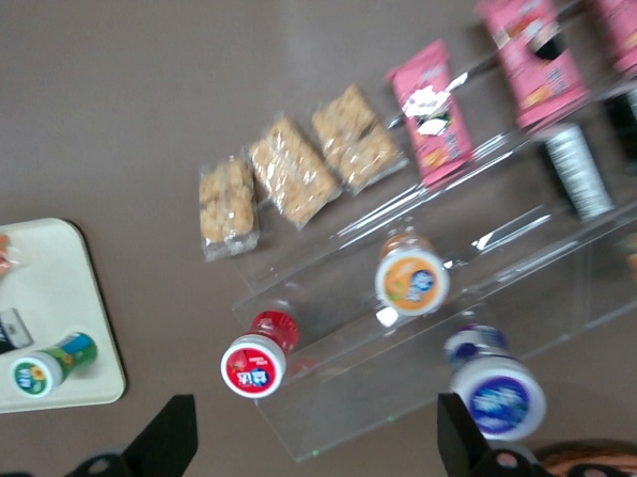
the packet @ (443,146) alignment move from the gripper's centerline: Right: 0.102m; up: 0.128m
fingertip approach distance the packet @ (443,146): 0.264m
